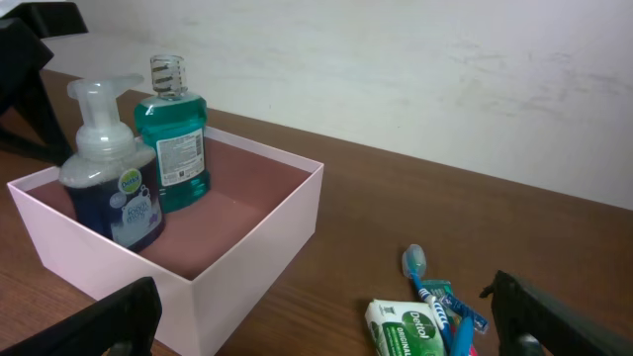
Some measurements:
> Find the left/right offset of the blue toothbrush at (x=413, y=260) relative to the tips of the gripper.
10.2 centimetres to the right
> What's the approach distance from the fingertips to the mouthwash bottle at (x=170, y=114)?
24.9 centimetres
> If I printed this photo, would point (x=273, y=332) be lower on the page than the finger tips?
yes
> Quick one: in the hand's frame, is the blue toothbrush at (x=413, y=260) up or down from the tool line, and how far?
14.4 centimetres down
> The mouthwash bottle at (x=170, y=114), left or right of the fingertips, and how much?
14.7 centimetres to the left
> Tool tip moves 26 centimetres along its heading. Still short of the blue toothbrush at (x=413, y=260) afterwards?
no
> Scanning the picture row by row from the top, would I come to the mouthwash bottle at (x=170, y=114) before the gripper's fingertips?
yes
